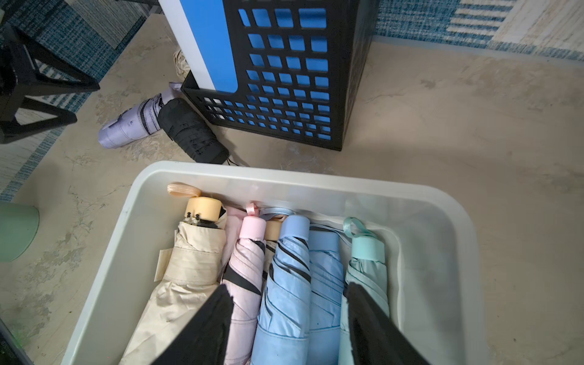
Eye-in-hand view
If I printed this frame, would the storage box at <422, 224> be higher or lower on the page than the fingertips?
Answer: Higher
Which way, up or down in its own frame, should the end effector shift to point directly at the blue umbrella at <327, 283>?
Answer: Down
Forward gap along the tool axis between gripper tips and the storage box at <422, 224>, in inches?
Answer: 3.2 in
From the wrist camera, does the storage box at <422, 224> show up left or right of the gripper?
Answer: Right
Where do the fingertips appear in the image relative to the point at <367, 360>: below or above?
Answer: Above
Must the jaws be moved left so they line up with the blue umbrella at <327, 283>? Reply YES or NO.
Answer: NO
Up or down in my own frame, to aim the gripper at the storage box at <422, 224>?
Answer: Down
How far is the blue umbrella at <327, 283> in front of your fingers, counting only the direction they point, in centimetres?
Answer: 10.4 cm
